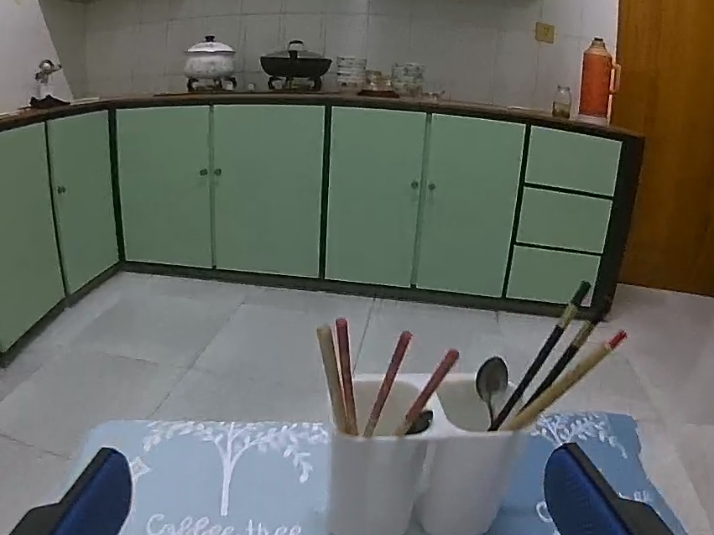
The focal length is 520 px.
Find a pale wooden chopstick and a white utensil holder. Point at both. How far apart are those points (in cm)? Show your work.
Pale wooden chopstick: pixel (409, 418), depth ~ 32.9 cm
White utensil holder: pixel (372, 474), depth ~ 34.5 cm
Offset across the image ~ 5.0 cm
Depth offset = 34.5 - 32.9 = 1.6 cm
Distance = sqrt(offset across the image**2 + depth offset**2) = sqrt(5.0**2 + 1.6**2) = 5.2 cm
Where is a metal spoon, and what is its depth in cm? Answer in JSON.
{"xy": [493, 376], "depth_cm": 38.9}
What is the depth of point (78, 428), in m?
1.225
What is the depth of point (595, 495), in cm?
9.0
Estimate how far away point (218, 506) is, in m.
0.411
